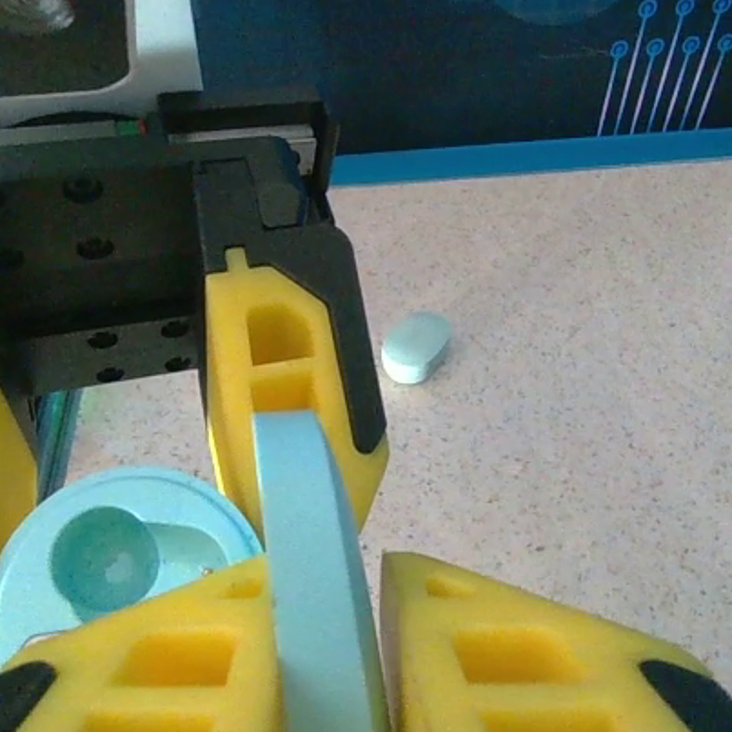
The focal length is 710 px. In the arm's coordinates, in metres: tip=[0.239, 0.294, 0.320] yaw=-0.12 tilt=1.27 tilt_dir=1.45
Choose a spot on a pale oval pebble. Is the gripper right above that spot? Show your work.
Pale oval pebble: at (415, 347)
Spot straight below the gripper: (342, 587)
Offset right in the picture ≈ 0.058 m
Offset up in the picture ≈ 0.314 m
Picture right, in the arm's axes = (cos(yaw), sin(yaw)) = (cos(-0.12), sin(-0.12)) = (0.993, -0.120)
Picture up, in the arm's axes = (-sin(yaw), cos(yaw)) = (0.120, 0.993)
Move = offset right · picture right + offset up · picture up = 0.058 · (0.993, -0.120) + 0.314 · (0.120, 0.993) = (0.095, 0.305) m
Target = tip + move = (0.239, 0.294) + (0.095, 0.305) = (0.334, 0.599) m
Distance to move = √(0.095² + 0.305²) = 0.319 m
Lined up (within 0.02 m)? 0.319 ≥ 0.02, so no
